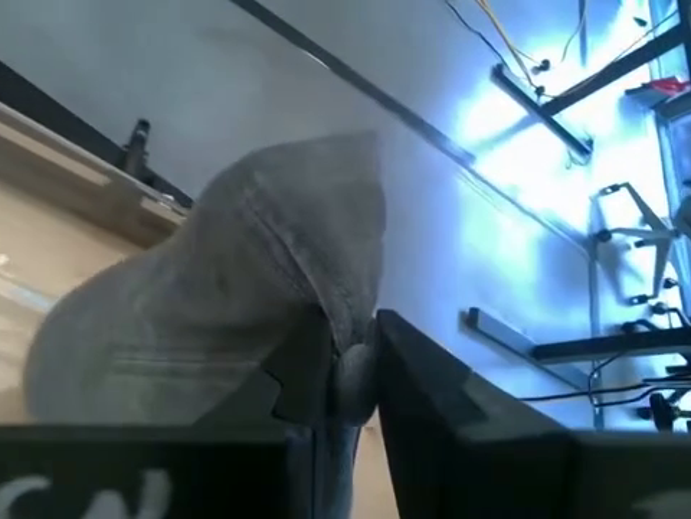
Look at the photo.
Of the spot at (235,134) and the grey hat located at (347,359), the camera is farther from the spot at (235,134).
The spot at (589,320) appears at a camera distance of 229.0 cm.
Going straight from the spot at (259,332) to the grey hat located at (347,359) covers 3.2 cm.
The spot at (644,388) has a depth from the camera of 217.3 cm.
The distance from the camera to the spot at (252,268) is 11.9 cm.
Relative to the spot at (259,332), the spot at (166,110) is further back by 117.3 cm.
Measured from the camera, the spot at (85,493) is 3.3 cm away.
